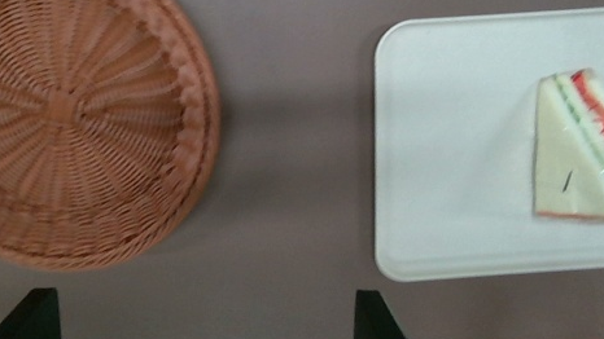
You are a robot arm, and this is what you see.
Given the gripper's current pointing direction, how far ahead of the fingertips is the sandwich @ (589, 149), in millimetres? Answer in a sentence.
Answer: Along where the gripper points, the separation between its tips and the sandwich @ (589, 149) is 273 millimetres.
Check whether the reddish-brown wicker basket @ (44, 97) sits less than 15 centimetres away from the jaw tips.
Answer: nope
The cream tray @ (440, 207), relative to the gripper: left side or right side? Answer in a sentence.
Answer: Compared with the jaws, the cream tray @ (440, 207) is off to the right.
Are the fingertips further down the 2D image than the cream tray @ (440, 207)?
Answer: Yep.
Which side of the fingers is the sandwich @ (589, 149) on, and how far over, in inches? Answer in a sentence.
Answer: The off-center distance of the sandwich @ (589, 149) from the gripper centerline is 12.2 inches to the right.
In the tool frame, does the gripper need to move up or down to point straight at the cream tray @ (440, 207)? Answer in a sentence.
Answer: For pointing at the cream tray @ (440, 207), the required vertical shift in the gripper's own frame is down.
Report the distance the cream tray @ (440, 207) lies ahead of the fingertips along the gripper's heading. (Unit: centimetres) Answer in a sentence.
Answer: The remaining forward travel before the fingers are even with the cream tray @ (440, 207) is 34.0 centimetres.
